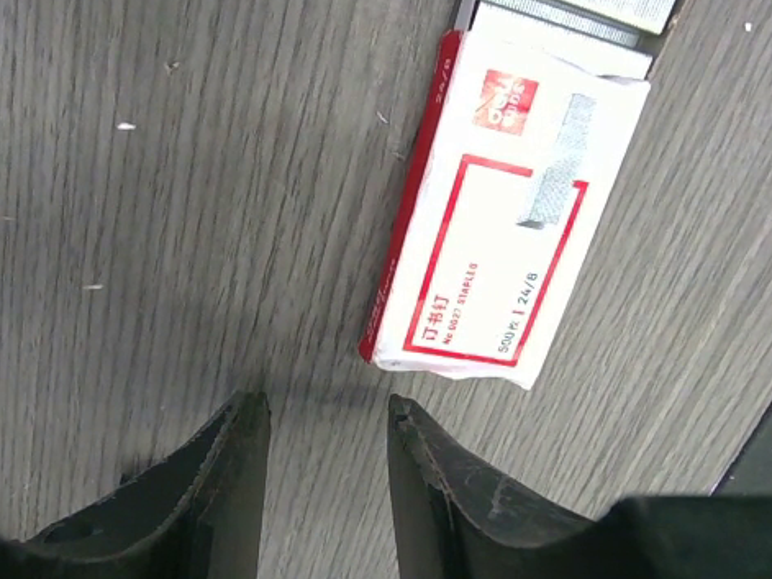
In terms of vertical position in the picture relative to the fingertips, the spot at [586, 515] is further down.
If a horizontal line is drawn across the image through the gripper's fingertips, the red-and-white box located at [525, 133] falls above it.
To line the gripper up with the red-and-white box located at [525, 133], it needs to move 4 cm to the right.
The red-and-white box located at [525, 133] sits 12 cm from the camera.
